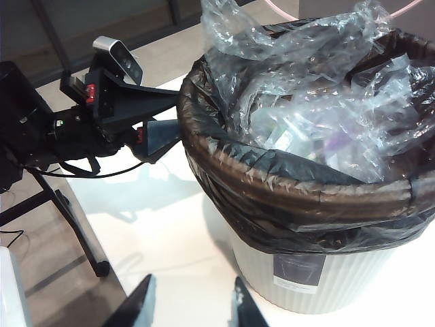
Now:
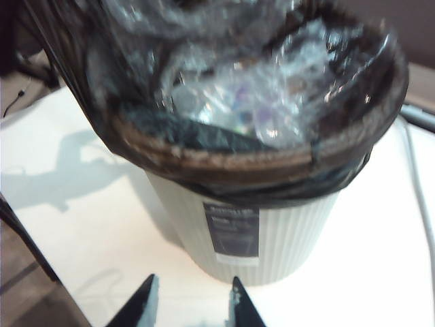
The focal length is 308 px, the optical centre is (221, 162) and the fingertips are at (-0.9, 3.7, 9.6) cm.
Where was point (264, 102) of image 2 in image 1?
[345, 133]
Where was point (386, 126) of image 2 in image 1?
out of view
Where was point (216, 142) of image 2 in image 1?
[301, 172]
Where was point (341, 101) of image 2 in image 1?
[424, 139]
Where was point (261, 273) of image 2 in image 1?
[316, 302]
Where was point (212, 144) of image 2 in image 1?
[298, 173]
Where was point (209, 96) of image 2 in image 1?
[287, 122]
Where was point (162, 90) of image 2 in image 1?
[240, 111]
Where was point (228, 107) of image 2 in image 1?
[305, 135]
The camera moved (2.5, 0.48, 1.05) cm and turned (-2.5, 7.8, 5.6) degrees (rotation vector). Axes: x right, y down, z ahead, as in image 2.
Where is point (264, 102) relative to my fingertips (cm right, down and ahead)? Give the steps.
In image 1: (345, 133)
Lens distortion: small
With the camera's turn undone = (345, 133) rotated by (2.5, -7.8, -5.6) degrees = (295, 111)
Shift in x = 295 - 264 = 31 px
Pixels from centre = 295 - 221 = 74 px
Depth = (focal length · move right - pixels from centre · move ahead) / shift = (308 · 2.5 - 74 · 1.05) / 31 = (770 - 77.7) / 31 = 692.3 / 31 = 22.3 cm
Right of the camera = (x - centre x) · depth / focal length = (264 - 221) · 22.3 / 308 = 3.1 cm
Down from the camera = (y - centre y) · depth / focal length = (102 - 162) · 22.3 / 308 = -4.3 cm
Offset = (right, down, depth) - fingertips = (3.1, -4.3, 22.3) - (-0.9, 3.7, 9.6) = (4.0, -8.0, 12.7) cm
Between the fingers? no
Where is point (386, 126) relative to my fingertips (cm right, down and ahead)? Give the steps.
In image 1: out of view, so can't triangulate
Depth ≈ 18.9 cm
Right of the camera = (x - centre x) · depth / focal length = (386 - 221) · 18.9 / 308 = 10.1 cm
Down from the camera = (y - centre y) · depth / focal length = (126 - 162) · 18.9 / 308 = -2.2 cm
Offset = (right, down, depth) - fingertips = (10.1, -2.2, 18.9) - (-0.9, 3.7, 9.6) = (11.0, -5.9, 9.3) cm
Between the fingers? no
